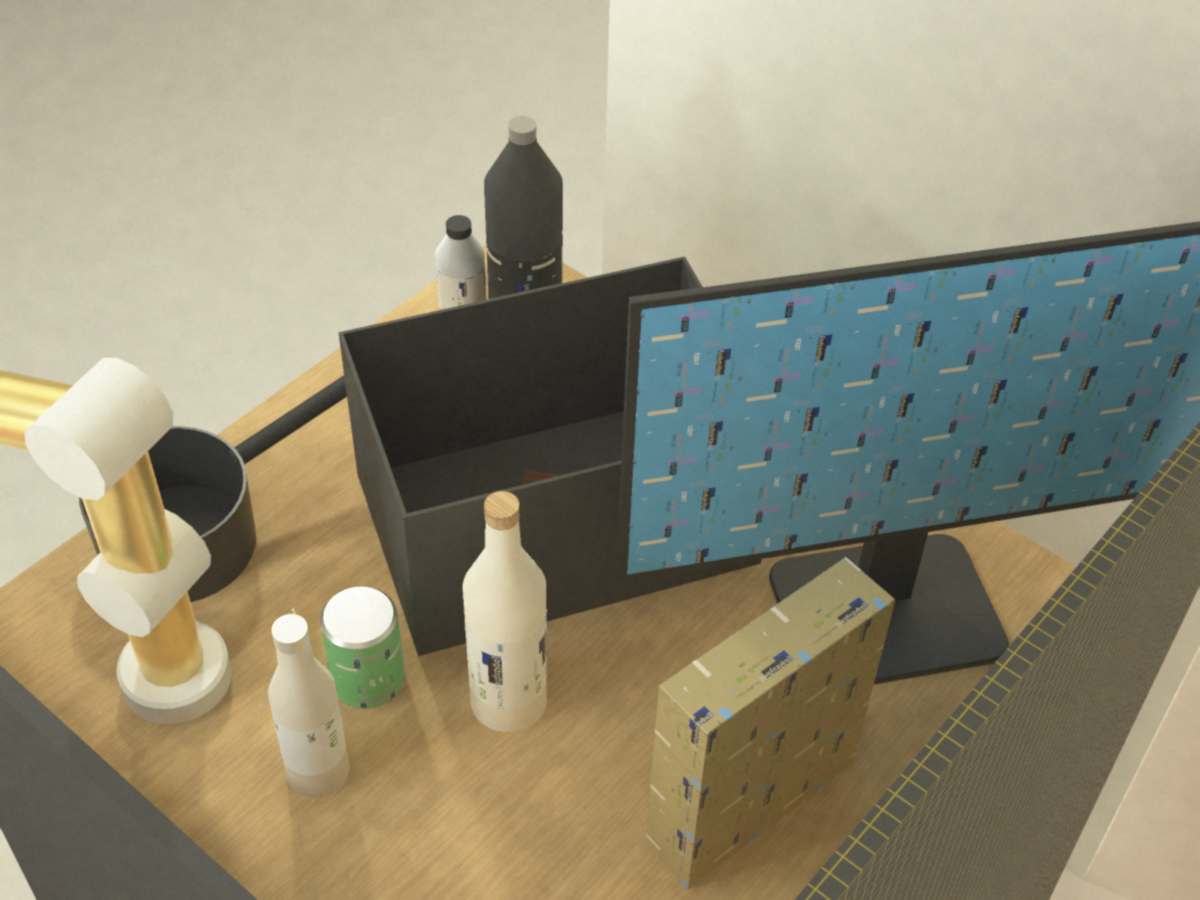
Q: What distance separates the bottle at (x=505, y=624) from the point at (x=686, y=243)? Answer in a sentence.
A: The real-world distance between the bottle at (x=505, y=624) and the point at (x=686, y=243) is approximately 3 feet.
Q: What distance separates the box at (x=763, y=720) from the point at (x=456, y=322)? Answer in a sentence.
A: The real-world distance between the box at (x=763, y=720) and the point at (x=456, y=322) is approximately 2 feet.
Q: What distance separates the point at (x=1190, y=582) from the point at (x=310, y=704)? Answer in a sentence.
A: The real-world distance between the point at (x=1190, y=582) and the point at (x=310, y=704) is approximately 3 feet.
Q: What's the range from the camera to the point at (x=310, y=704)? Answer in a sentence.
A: The image puts the point at (x=310, y=704) at a depth of 5 feet.
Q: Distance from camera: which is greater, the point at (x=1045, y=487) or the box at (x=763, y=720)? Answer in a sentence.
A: Comparing the point at (x=1045, y=487) with the box at (x=763, y=720), the object at greater depth is the point at (x=1045, y=487).
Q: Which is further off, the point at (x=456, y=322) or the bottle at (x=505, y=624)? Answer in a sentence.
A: Comparing the bottle at (x=505, y=624) and the point at (x=456, y=322), the more distant object is the point at (x=456, y=322).
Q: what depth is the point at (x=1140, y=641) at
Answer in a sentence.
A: The distance between the lens and the point at (x=1140, y=641) is 5 feet.
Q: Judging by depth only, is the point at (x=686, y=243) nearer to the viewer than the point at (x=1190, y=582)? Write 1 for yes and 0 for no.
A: 0
